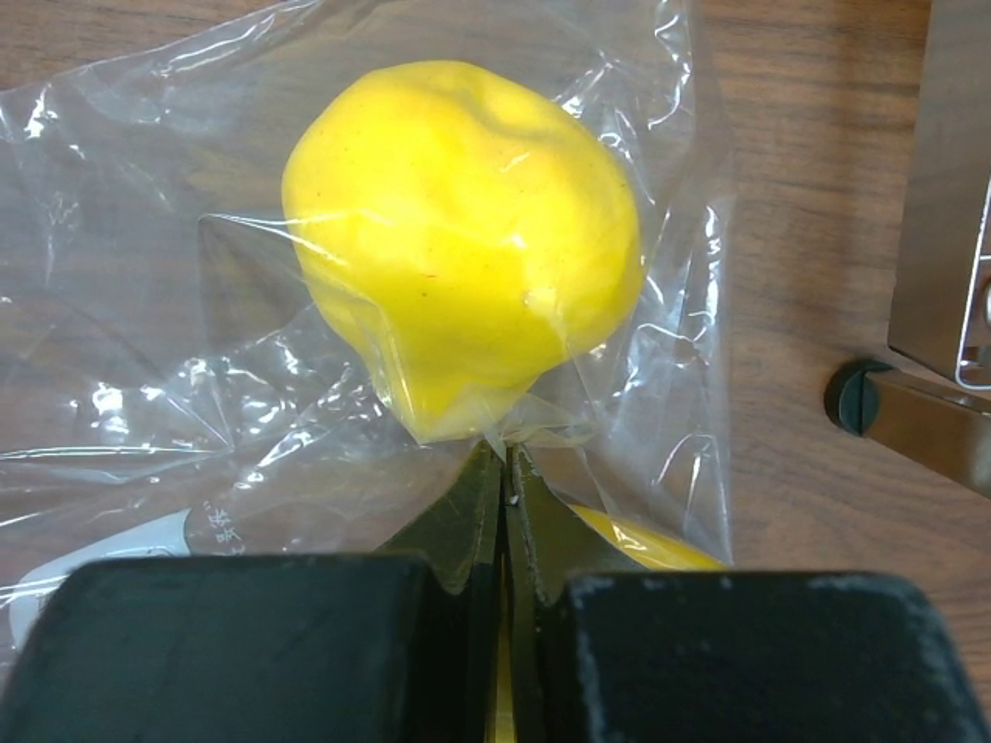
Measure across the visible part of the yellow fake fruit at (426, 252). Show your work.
Actual size ≈ 7.5 cm
Edge pixels: (331, 326), (586, 129)
Size in pixels = √((586 - 331)² + (326 - 129)²) = 322 px
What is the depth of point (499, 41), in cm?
15.9
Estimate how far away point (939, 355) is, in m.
0.146
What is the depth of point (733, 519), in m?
0.196
